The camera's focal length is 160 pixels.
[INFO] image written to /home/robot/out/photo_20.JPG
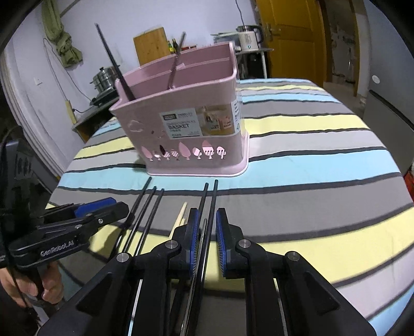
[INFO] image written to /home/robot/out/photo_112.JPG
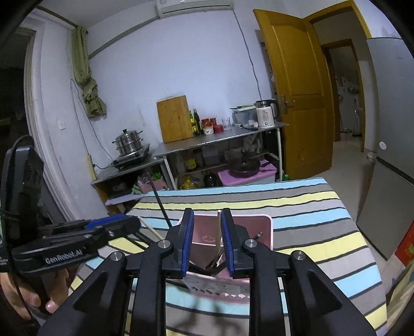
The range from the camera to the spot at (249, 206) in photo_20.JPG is 5.9 inches.
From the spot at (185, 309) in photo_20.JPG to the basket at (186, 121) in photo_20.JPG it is 6.7 inches.
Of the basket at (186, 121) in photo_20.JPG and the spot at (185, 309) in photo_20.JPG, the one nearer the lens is the spot at (185, 309) in photo_20.JPG.
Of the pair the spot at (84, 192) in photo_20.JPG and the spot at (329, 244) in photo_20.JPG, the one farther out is the spot at (84, 192) in photo_20.JPG.
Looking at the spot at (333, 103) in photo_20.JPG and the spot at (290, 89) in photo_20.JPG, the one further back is the spot at (290, 89) in photo_20.JPG.
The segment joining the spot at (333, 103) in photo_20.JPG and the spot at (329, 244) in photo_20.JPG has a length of 11.5 inches.
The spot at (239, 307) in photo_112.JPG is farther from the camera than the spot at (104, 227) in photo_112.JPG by 3.1 inches.
